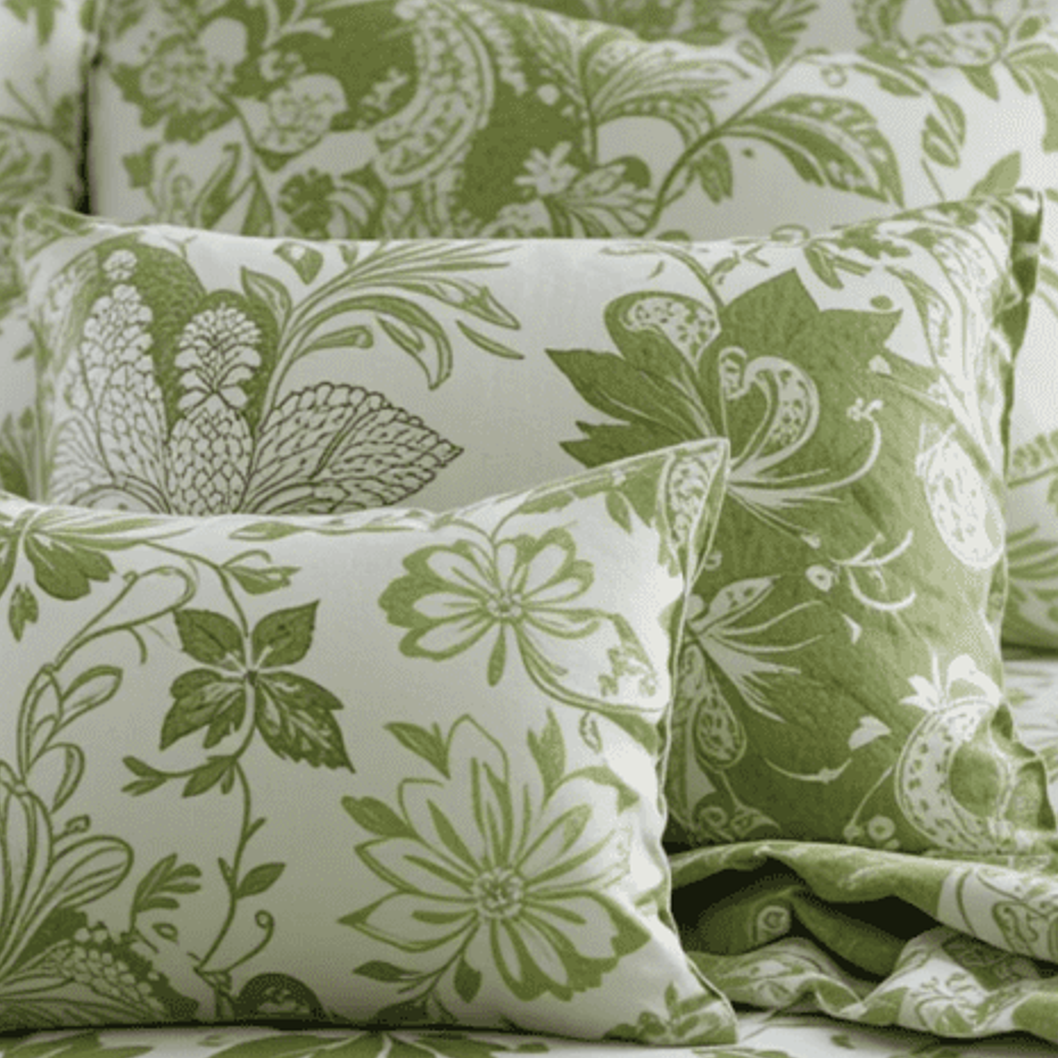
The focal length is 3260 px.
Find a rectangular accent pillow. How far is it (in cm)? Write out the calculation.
Location: (604, 385)
Opposite edges: (17, 260), (1002, 594)
Size in the image = √((1002 − 17)² + (594 − 260)²) = 1040 px
True size ≈ 50.0 cm
Depth = focal length × true size / size in the image = 3260 × 50.0 / 1040 = 156.7 cm
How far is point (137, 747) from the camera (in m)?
1.39
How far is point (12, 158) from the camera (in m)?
2.02
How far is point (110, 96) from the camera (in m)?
2.00
